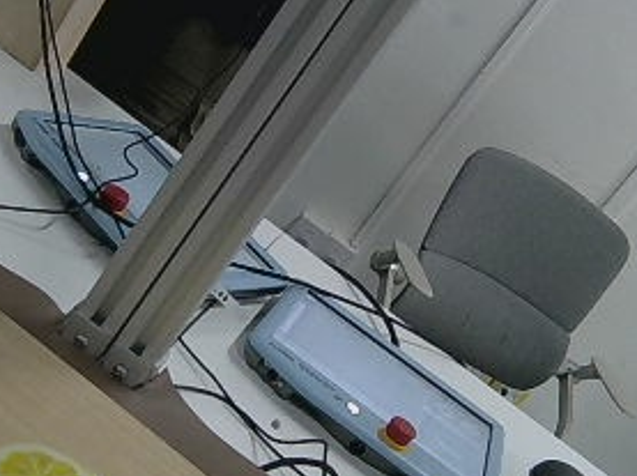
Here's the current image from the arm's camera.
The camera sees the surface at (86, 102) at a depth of 135 cm.
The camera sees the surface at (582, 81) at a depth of 246 cm.
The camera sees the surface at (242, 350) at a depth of 106 cm.
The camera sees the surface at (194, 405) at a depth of 93 cm.
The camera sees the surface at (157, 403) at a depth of 69 cm.
